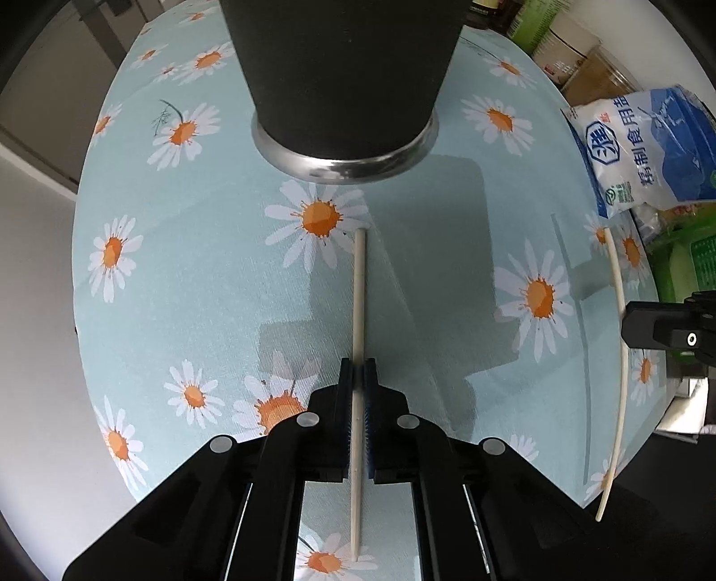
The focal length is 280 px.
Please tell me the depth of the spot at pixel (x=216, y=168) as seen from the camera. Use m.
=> The spot at pixel (x=216, y=168) is at a depth of 0.140 metres.
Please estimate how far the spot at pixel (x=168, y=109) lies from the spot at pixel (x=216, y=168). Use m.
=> The distance separating the spot at pixel (x=168, y=109) and the spot at pixel (x=216, y=168) is roughly 0.106 metres.
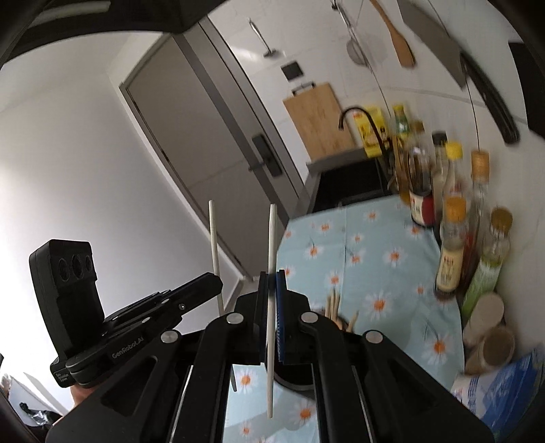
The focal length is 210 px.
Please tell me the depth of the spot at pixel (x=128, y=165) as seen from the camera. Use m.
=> The spot at pixel (x=128, y=165) is at a depth of 1.208 metres.
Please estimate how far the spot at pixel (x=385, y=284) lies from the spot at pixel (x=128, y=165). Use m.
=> The distance separating the spot at pixel (x=385, y=284) and the spot at pixel (x=128, y=165) is roughly 1.613 metres.
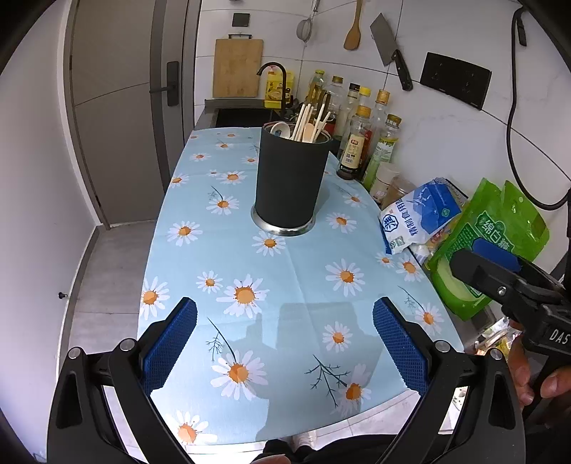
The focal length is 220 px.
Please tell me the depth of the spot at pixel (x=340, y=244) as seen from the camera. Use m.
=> The spot at pixel (x=340, y=244) is at a depth of 0.377 metres.
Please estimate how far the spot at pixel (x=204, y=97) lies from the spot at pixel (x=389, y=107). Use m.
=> The distance separating the spot at pixel (x=204, y=97) and the spot at pixel (x=389, y=107) is roughly 1.026 metres.
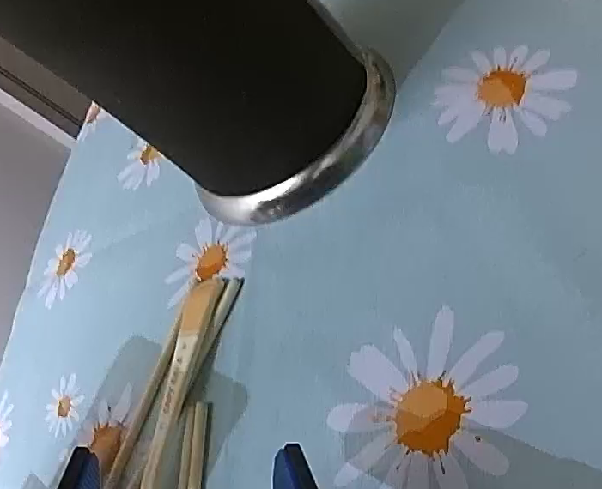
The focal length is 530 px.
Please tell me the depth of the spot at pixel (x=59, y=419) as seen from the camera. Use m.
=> The spot at pixel (x=59, y=419) is at a depth of 0.255 metres.
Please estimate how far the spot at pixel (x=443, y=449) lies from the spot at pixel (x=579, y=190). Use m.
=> The distance separating the spot at pixel (x=443, y=449) and the spot at pixel (x=579, y=190) is roughly 0.096 metres.
